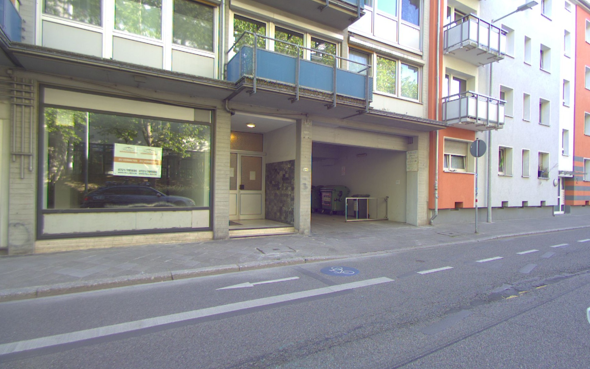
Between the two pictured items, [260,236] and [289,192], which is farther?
[289,192]

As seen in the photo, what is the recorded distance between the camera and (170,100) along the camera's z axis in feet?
25.5

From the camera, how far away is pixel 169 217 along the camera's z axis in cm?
772

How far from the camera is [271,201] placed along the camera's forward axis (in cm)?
1138

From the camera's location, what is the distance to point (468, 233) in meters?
10.4

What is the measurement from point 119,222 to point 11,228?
72.6 inches

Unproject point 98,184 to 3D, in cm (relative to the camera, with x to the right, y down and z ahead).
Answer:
(-1172, 1, 1883)

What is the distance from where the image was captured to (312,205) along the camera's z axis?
652 inches

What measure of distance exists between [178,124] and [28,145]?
3.14m

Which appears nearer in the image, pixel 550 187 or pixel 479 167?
pixel 479 167

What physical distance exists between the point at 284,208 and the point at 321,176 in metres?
8.06

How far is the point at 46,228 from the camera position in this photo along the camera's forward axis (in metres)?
6.56

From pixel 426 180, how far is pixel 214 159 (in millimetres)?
8402

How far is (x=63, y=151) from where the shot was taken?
10.9m

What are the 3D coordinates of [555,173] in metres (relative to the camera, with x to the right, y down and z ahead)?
(15.54, -0.63, 18.49)

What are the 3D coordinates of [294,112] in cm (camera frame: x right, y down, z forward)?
(-3, -206, 935)

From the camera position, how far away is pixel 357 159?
15.2 metres

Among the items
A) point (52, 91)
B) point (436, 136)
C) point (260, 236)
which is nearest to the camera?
point (52, 91)

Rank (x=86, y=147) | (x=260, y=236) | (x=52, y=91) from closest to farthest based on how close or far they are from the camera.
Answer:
(x=52, y=91), (x=260, y=236), (x=86, y=147)

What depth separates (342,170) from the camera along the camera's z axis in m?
16.2

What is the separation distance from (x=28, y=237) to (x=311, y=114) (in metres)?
7.38

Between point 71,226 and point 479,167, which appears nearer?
point 71,226

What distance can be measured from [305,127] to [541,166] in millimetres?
15224
